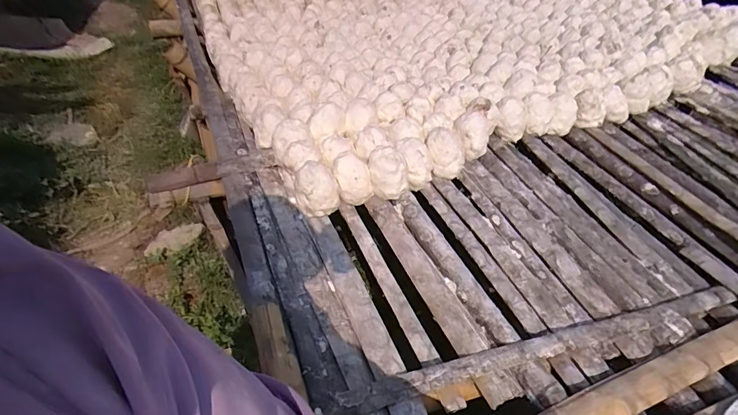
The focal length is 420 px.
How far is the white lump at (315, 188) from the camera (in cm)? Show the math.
Edges: (317, 161), (317, 216)
Physical size ≈ 11.0 cm
Size in pixels = 216 - 161 = 55 px
Distance = focal length * physical size / size in pixels = 420 * 11.0 / 55 = 84.0 cm
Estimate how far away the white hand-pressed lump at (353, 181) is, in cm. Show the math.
Edges: (344, 152), (362, 204)
Physical size ≈ 11.3 cm
Size in pixels = sqrt((362 - 344)^2 + (204 - 152)^2) = 55 px
Distance = focal length * physical size / size in pixels = 420 * 11.3 / 55 = 86.3 cm
